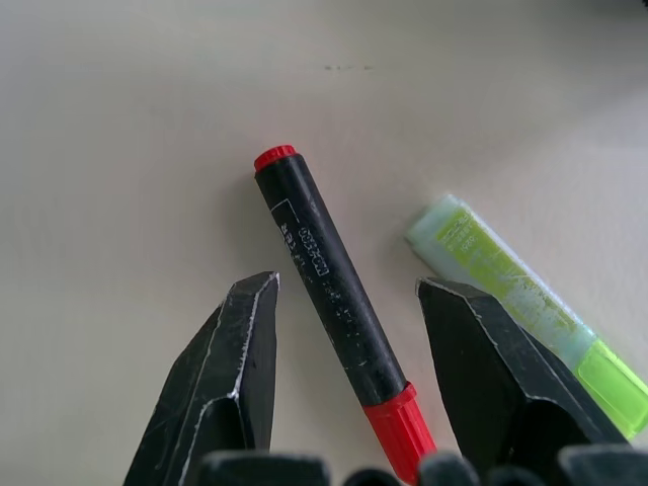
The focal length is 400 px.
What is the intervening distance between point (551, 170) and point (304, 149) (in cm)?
9.8

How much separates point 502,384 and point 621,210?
134 millimetres

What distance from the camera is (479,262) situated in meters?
0.139

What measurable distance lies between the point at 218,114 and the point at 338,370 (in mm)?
102

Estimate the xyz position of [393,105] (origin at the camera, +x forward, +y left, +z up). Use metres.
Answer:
(0.156, -0.029, 0.054)

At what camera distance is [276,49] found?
0.505 ft

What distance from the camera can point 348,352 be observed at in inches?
5.22

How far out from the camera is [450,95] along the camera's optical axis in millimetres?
159

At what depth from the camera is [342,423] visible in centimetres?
13.7

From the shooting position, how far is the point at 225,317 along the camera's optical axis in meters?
0.073

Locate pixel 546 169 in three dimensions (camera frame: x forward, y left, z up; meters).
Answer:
(0.158, -0.090, 0.029)

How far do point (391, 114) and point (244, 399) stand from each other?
0.413 feet

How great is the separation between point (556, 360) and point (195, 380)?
0.057 metres

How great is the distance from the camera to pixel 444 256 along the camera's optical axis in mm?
143

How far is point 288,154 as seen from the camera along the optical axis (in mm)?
140

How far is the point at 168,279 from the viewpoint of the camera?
5.45 inches

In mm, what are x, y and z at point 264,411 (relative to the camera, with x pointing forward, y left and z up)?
(73, 10, -31)

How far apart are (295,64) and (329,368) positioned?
0.375ft
